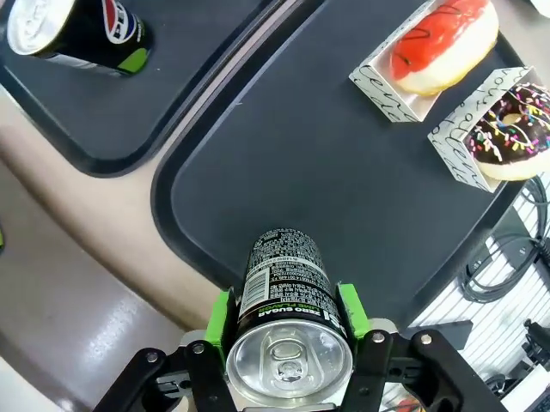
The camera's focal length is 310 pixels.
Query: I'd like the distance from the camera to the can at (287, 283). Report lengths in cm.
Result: Roughly 13 cm.
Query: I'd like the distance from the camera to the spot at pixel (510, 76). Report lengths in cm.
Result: Roughly 19 cm.
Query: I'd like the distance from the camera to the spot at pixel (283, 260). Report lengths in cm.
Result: Roughly 15 cm.
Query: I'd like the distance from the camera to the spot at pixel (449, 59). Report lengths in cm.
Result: Roughly 14 cm.
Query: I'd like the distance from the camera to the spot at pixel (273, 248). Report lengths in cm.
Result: Roughly 17 cm.
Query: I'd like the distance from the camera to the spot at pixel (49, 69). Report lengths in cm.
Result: Roughly 21 cm.
